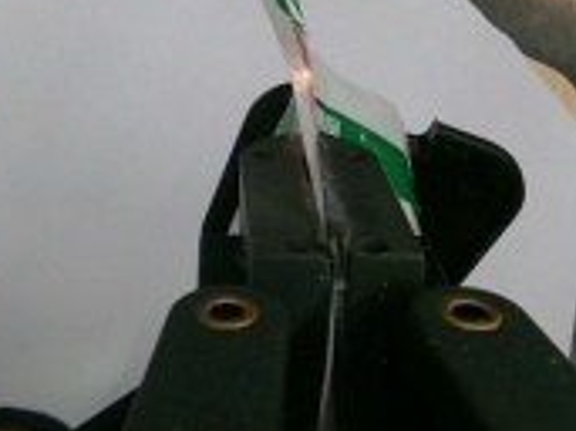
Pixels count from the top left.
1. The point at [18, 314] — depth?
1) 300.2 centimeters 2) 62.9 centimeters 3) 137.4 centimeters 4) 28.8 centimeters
4)
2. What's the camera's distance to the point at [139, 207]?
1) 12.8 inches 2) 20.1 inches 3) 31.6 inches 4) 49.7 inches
1)
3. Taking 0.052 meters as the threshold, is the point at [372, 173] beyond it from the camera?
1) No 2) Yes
2)
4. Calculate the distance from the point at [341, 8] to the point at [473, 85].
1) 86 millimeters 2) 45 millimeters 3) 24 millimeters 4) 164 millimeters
1)
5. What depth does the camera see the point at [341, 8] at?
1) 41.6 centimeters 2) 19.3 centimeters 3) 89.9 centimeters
1)
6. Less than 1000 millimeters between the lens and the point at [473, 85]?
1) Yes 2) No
1)
